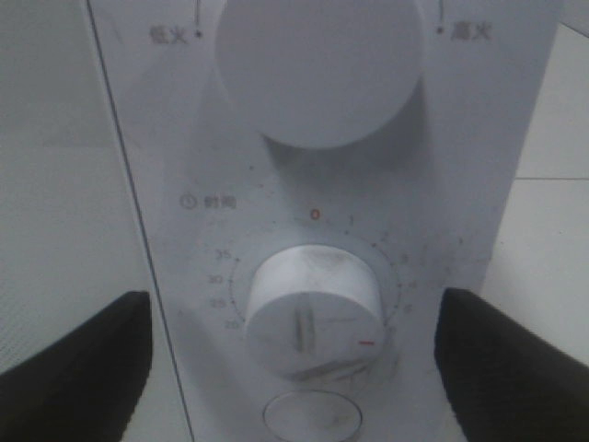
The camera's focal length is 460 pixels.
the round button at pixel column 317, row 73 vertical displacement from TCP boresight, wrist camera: up by 6 centimetres
